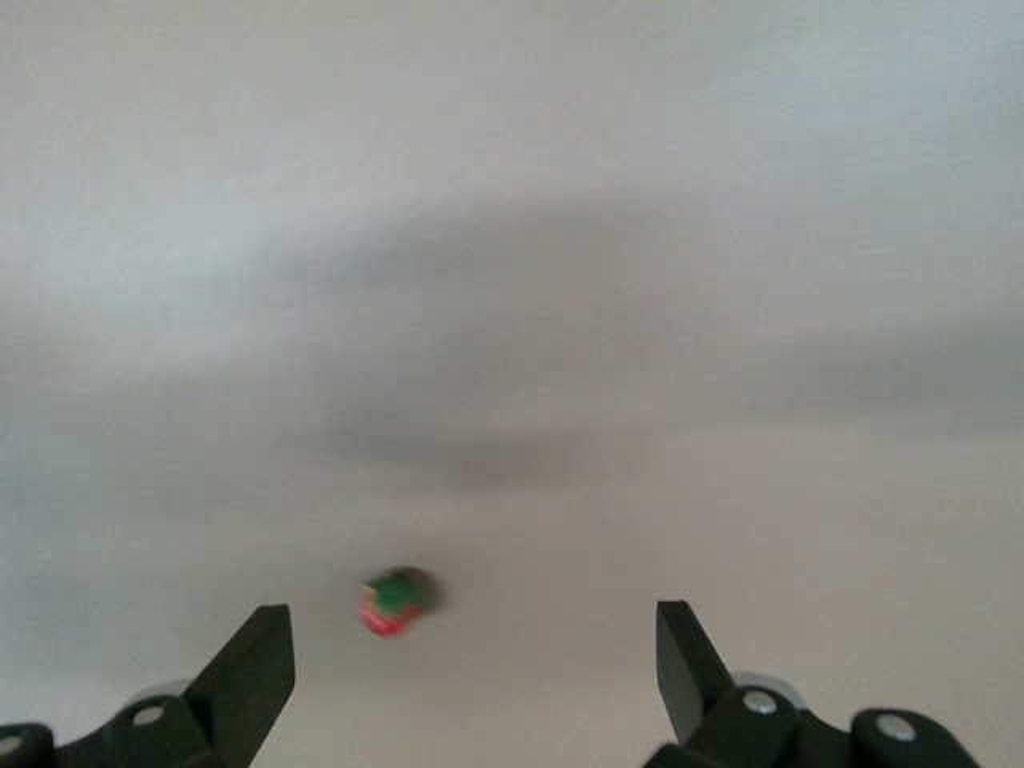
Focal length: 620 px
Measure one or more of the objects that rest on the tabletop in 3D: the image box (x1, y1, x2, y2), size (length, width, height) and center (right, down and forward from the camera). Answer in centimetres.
1. red strawberry: [357, 573, 422, 637]; [3.4, 3.1, 1.8]; [-6.9, 12.8, 35.4] cm

